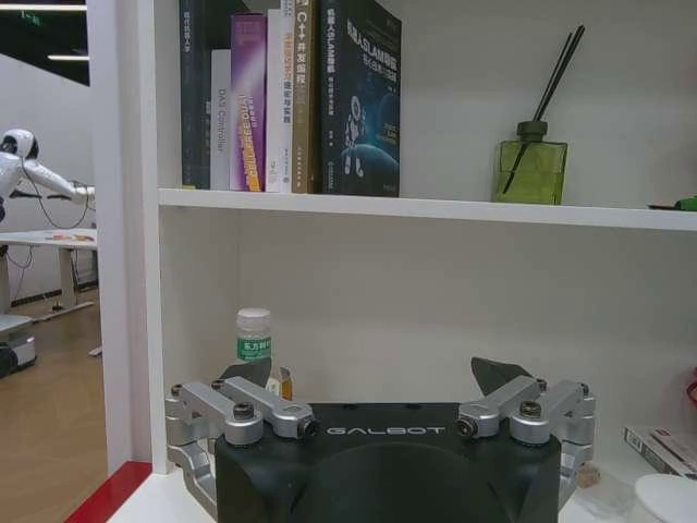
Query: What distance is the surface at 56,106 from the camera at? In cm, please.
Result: 401.4 cm.
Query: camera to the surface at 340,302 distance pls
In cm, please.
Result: 68.2 cm.
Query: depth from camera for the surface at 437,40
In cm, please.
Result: 60.2 cm.
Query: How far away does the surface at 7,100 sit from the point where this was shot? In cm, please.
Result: 354.6 cm.
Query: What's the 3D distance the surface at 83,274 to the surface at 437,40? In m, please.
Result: 4.794 m.
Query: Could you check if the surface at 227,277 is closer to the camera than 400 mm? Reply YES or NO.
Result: NO.
